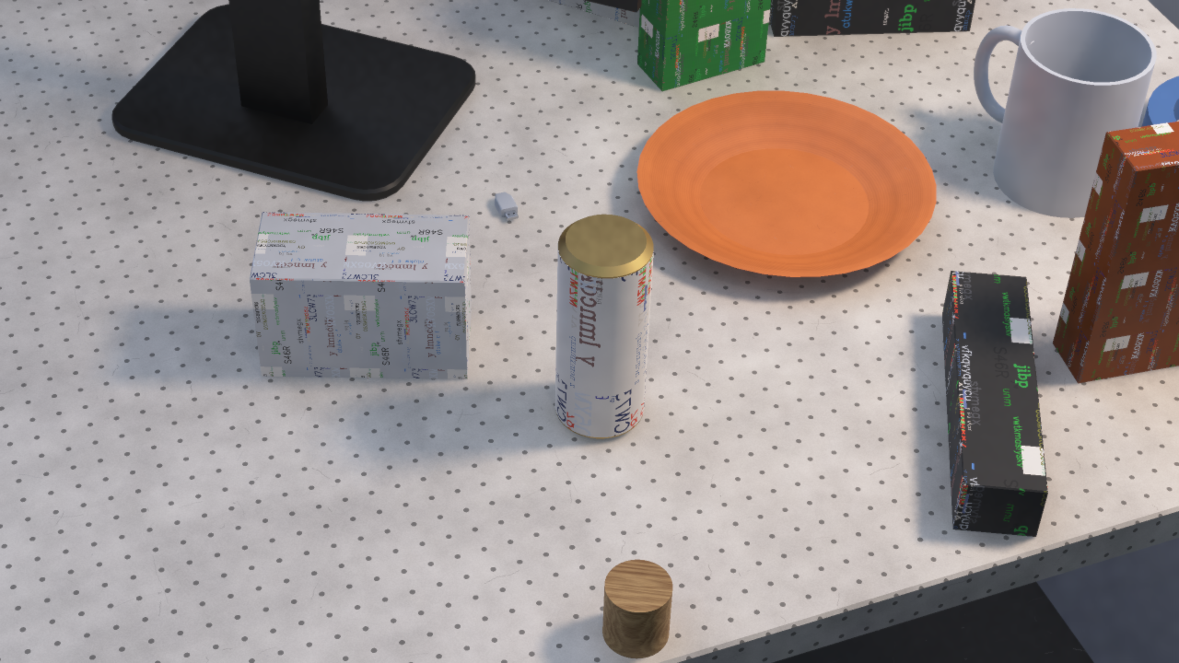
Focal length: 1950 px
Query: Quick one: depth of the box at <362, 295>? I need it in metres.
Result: ~1.14 m
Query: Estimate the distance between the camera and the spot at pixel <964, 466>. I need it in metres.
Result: ~1.09 m
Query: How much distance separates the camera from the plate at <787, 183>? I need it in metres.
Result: ~1.33 m
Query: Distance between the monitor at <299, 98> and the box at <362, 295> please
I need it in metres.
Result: ~0.26 m
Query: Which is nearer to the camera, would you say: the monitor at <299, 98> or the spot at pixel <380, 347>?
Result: the spot at pixel <380, 347>
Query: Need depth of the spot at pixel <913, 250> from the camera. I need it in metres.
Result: ~1.28 m
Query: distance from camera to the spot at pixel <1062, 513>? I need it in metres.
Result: ~1.12 m
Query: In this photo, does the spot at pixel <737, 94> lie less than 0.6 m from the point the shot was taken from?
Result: no
